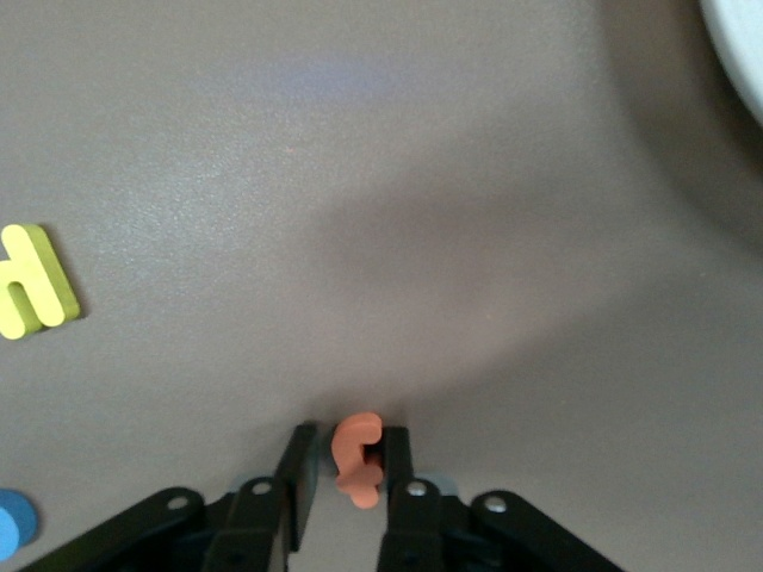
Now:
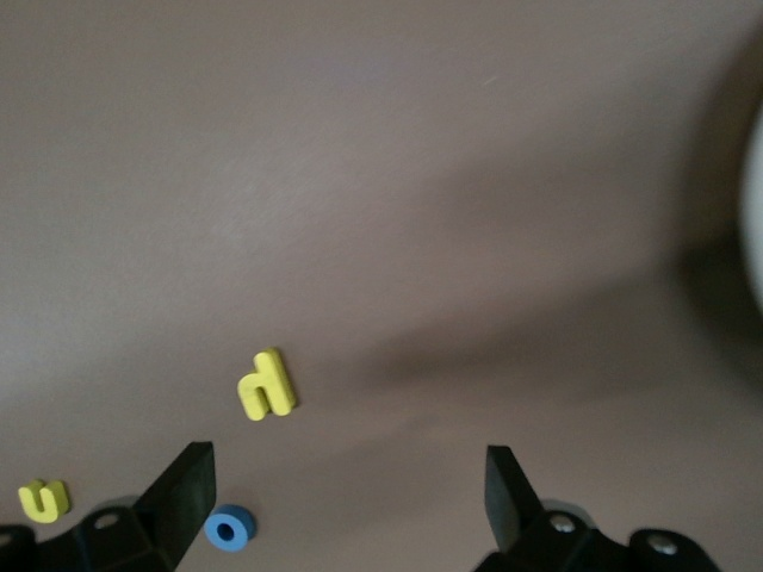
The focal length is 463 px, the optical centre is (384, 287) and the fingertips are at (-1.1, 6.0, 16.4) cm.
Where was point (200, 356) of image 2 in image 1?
out of view
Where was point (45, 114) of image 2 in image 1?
out of view
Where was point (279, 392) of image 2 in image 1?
[48, 289]
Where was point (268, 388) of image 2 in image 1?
[29, 283]
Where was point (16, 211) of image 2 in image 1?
out of view
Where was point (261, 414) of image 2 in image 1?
[22, 327]
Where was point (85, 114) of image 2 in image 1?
out of view
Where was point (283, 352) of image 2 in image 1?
[52, 230]
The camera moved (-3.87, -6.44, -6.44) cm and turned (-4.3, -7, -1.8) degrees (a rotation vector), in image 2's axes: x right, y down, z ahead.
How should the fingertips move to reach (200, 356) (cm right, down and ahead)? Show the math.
Same point in image 1: out of view, so can't triangulate
Depth by eye ≈ 23.2 cm
Right of the camera = (x − centre x) × depth ÷ focal length = (200 − 384) × 23.2 ÷ 463 = -9.2 cm
Down from the camera = (y − centre y) × depth ÷ focal length = (356 − 287) × 23.2 ÷ 463 = 3.5 cm
Offset = (right, down, depth) − fingertips = (-9.2, 3.5, 23.2) − (-1.1, 6.0, 16.4) = (-8.1, -2.5, 6.8) cm
Between the fingers? no
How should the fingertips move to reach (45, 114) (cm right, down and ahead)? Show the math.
Same point in image 1: out of view, so can't triangulate
Depth by eye ≈ 21.7 cm
Right of the camera ≈ -16.1 cm
Down from the camera ≈ -8.2 cm
Offset = (right, down, depth) − fingertips = (-16.1, -8.2, 21.7) − (-1.1, 6.0, 16.4) = (-15.0, -14.2, 5.3) cm
Between the fingers? no
